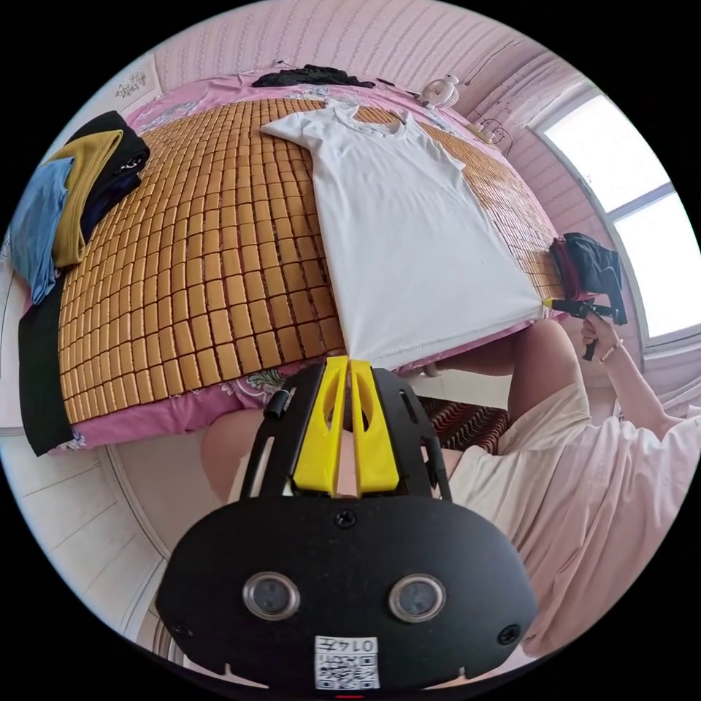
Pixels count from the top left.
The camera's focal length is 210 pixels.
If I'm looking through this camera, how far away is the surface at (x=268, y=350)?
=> Somewhere near 26.6 centimetres.
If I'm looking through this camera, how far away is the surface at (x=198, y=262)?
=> Somewhere near 24.5 centimetres.
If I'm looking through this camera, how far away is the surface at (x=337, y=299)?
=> Somewhere near 29.6 centimetres.
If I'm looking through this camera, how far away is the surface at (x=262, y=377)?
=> Somewhere near 26.8 centimetres.
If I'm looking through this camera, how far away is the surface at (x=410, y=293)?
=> Somewhere near 34.2 centimetres.
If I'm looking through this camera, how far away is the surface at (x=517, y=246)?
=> Somewhere near 53.7 centimetres.
